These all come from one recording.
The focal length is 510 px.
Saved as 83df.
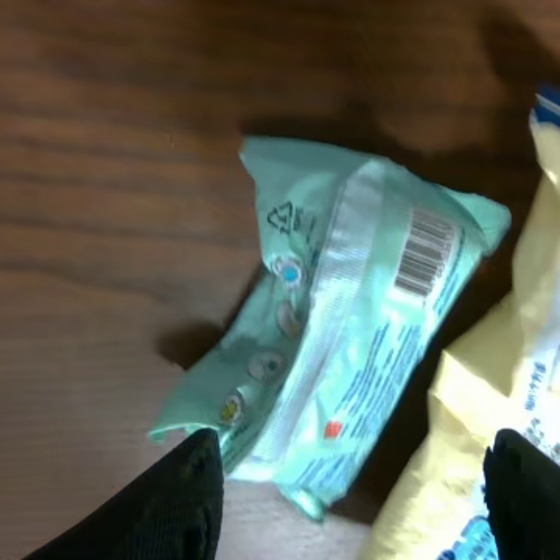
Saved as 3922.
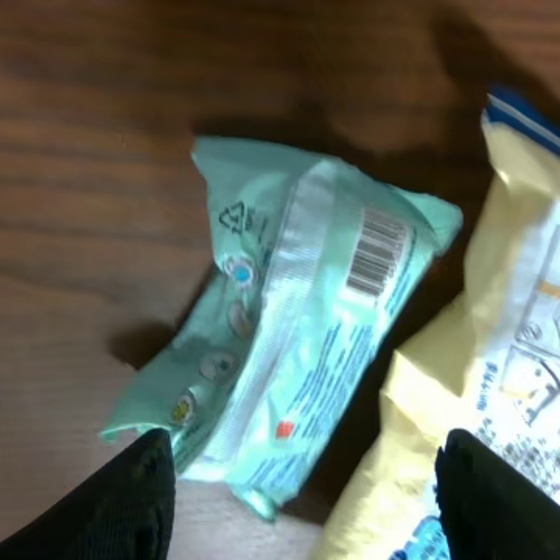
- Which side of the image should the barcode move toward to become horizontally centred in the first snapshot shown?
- left
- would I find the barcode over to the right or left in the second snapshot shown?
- right
